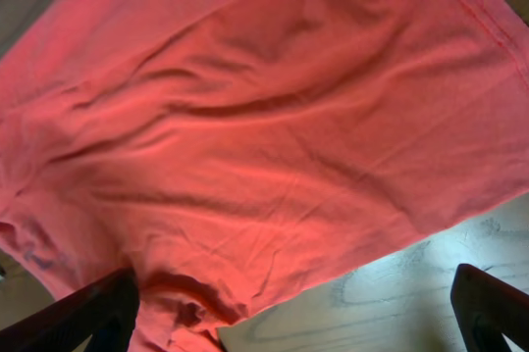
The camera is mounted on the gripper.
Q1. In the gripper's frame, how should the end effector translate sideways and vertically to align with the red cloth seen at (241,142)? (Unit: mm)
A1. left by 50 / down by 27

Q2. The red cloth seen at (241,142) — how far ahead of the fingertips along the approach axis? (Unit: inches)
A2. 8.6

